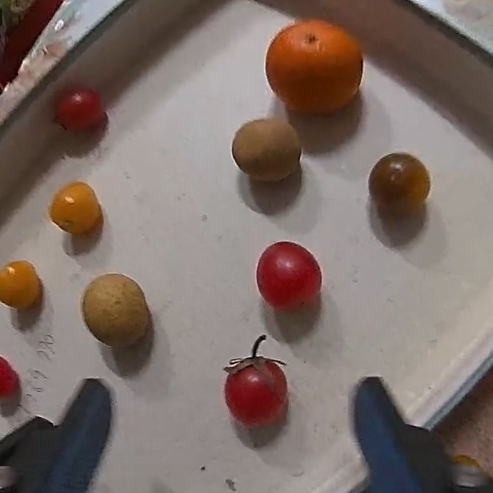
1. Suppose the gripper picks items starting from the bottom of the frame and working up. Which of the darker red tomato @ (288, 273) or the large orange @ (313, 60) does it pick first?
the darker red tomato
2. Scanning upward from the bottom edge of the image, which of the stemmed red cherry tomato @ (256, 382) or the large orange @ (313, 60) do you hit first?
the stemmed red cherry tomato
